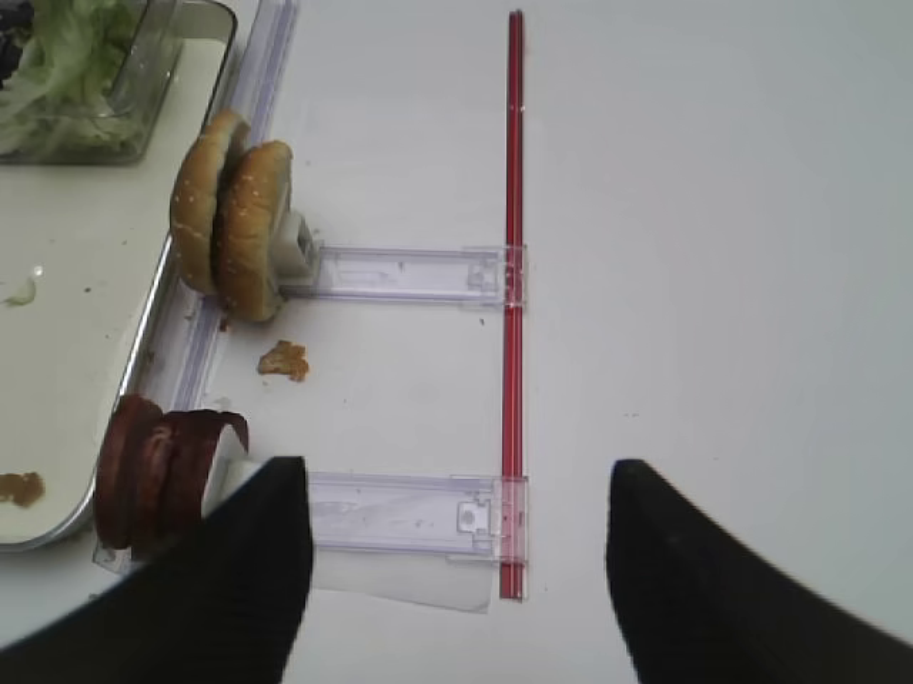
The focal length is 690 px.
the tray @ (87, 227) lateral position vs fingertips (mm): 212 left
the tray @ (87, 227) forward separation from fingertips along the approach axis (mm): 297
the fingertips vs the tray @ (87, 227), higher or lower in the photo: lower
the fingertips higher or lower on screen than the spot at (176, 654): higher
